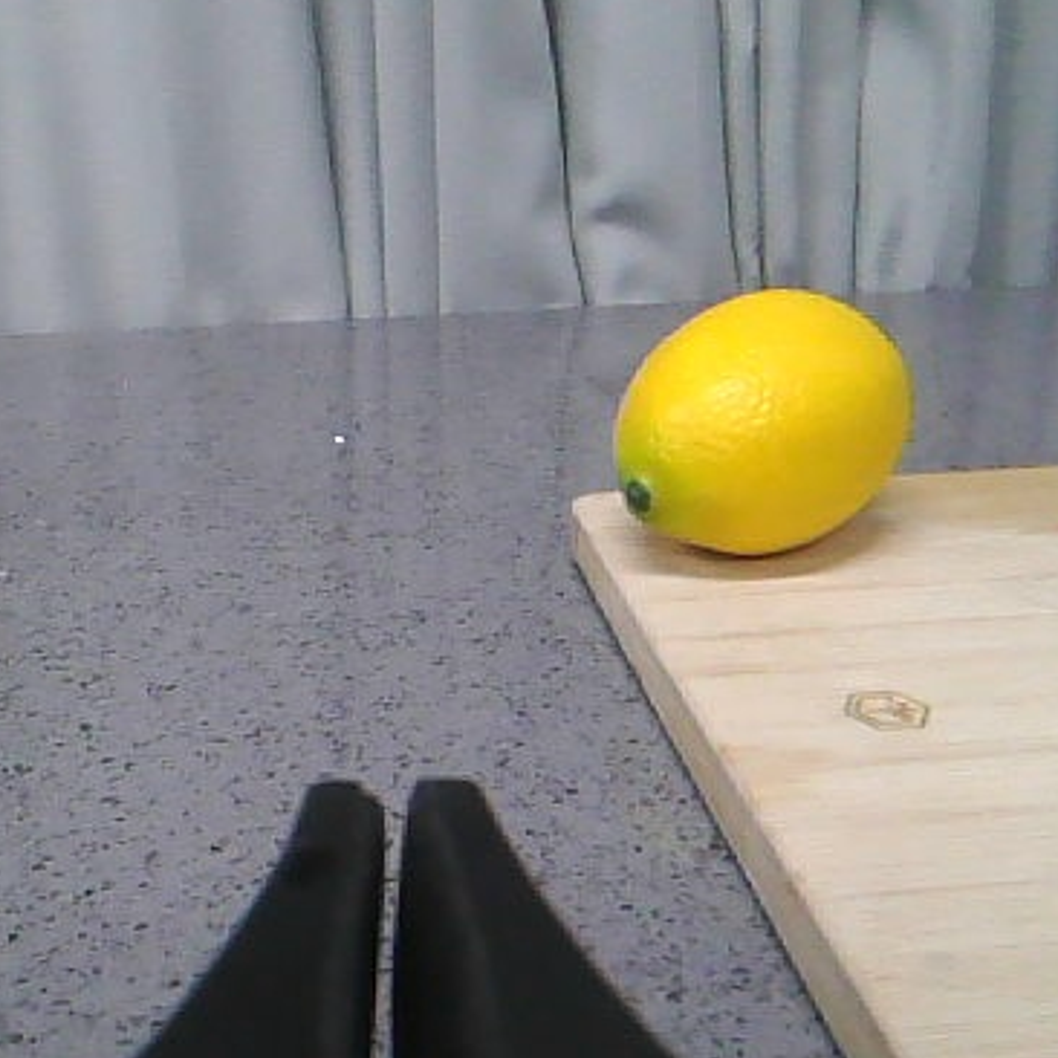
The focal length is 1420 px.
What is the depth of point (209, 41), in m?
0.685
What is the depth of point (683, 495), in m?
0.356
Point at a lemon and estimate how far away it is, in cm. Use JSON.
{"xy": [761, 420], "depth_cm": 35.0}
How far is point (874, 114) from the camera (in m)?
0.734
